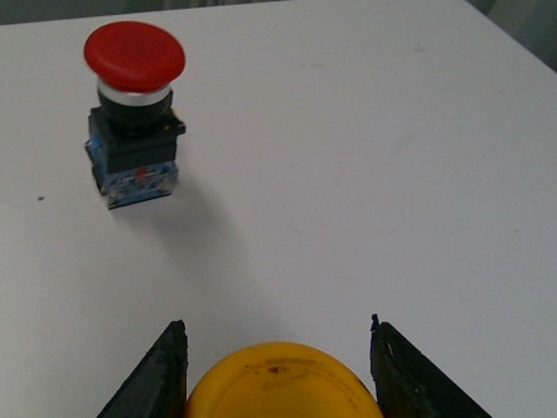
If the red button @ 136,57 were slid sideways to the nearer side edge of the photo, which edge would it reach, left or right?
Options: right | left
left
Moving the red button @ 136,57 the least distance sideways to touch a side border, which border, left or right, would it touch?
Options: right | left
left
